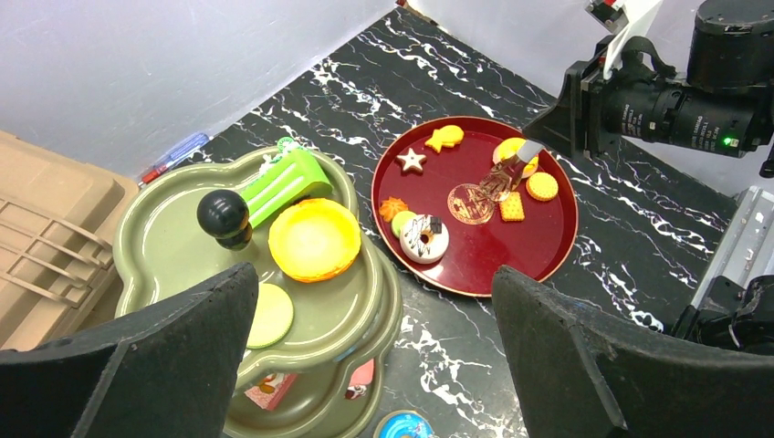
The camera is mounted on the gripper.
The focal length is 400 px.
From the camera's view, to reach the blue donut, which way must the black handle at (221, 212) travel horizontally?
Answer:
right
Is the black handle farther from or closer to the camera than the blue donut? State which.
Answer:
closer
The black handle won't move. To reach it, does the blue donut go up or down in the image?
Answer:
up
